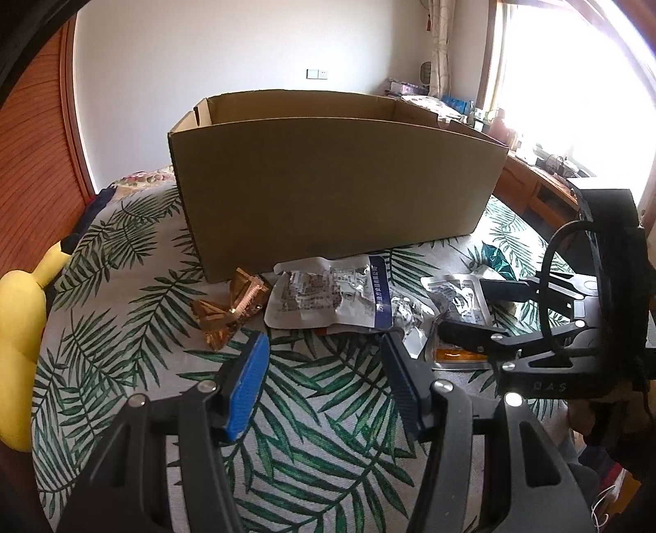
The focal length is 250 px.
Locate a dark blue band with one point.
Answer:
(381, 292)

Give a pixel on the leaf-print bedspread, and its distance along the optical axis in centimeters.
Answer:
(123, 312), 15.7 centimeters

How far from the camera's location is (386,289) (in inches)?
6.87

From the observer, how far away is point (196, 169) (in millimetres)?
121

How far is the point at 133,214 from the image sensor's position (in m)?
0.257

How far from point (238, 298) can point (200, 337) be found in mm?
41

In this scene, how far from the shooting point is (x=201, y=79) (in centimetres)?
123.9

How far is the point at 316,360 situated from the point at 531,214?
139.3cm

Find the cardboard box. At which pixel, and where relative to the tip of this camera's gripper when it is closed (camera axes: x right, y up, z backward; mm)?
(328,184), offset (2, 93, -30)

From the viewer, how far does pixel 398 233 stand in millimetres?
226

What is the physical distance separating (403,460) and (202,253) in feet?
0.616

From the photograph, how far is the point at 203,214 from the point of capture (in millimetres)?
144

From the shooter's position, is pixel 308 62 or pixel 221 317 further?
pixel 308 62

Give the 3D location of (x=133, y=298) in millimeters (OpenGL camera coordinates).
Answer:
(-164, -23, -168)

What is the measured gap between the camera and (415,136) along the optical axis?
152mm

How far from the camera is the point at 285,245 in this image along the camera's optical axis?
0.619ft

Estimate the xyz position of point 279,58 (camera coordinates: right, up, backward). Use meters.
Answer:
(-0.346, 1.575, -1.331)

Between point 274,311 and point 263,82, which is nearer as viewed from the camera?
point 274,311

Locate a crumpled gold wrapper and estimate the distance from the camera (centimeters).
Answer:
(234,307), 14.9 centimeters

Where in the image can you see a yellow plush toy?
(21, 328)

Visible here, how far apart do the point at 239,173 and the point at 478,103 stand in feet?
6.716

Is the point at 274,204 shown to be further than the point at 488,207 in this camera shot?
No
